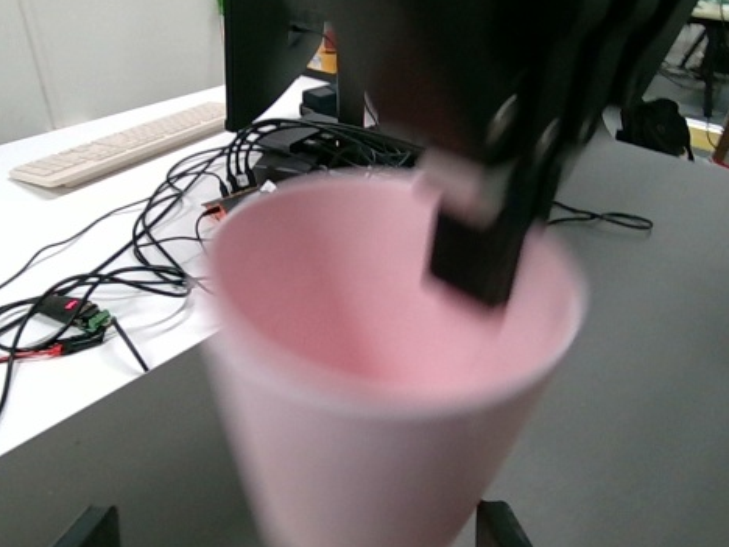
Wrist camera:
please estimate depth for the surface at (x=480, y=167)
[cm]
13.6
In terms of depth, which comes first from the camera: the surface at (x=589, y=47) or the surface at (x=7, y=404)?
surface at (x=589, y=47)
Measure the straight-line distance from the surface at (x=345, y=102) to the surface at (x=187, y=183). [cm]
27.0
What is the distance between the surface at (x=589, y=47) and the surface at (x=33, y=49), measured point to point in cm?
225.9
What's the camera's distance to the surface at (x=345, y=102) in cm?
92.6
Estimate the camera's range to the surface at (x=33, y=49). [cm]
196.5
